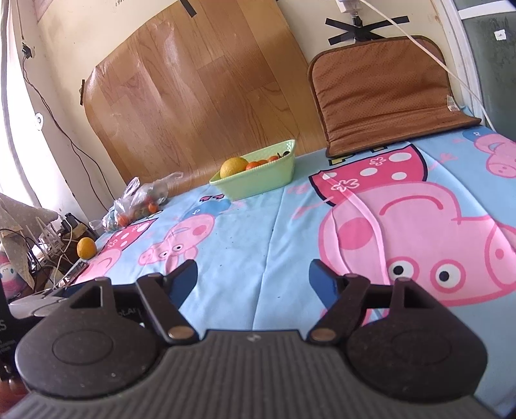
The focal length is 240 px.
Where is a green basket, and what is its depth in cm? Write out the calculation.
Pixel: (273, 175)
Opposite edges: (216, 186), (295, 159)
Apparent size = sqrt((295 - 216)^2 + (186 - 159)^2) = 83 px
Physical size: about 12.5 cm
Depth = focal length * physical size / apparent size = 240 * 12.5 / 83 = 36.1 cm
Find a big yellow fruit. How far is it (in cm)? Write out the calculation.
Pixel: (235, 165)
Opposite edges: (219, 170), (247, 161)
Apparent size = sqrt((247 - 219)^2 + (170 - 161)^2) = 29 px
Physical size: about 4.7 cm
Depth = focal length * physical size / apparent size = 240 * 4.7 / 29 = 38.9 cm
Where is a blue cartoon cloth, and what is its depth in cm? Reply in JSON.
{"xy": [427, 208], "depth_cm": 17.3}
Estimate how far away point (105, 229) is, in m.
0.554
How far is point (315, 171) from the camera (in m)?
0.352
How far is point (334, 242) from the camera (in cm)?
19.8
